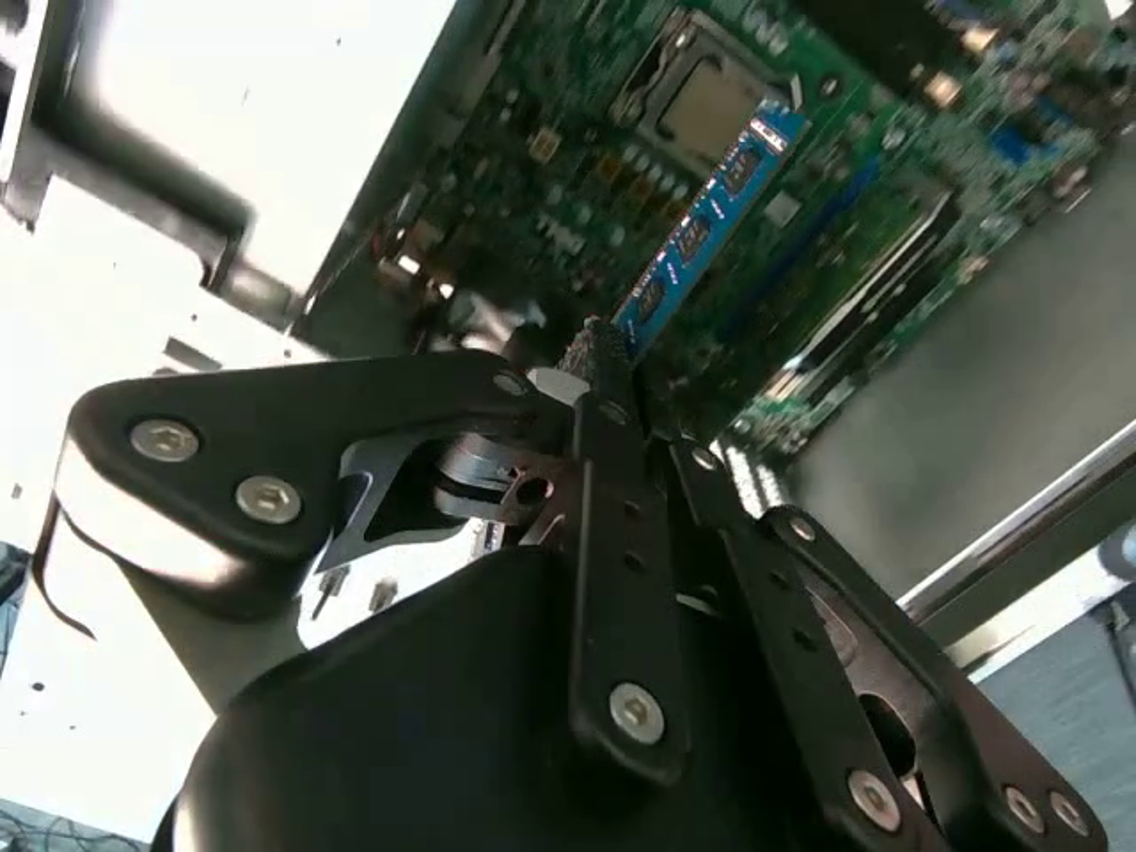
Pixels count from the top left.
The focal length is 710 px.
Looking at this picture, how long is the ram (millimetres)? Return JSON. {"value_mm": 57}
Any idea how far the ram at (710, 205) is from the motherboard at (852, 162) (millimetres)? Return JSON. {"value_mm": 213}
Given the ram and the motherboard, return the one closer to the camera. Return JSON. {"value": "ram"}
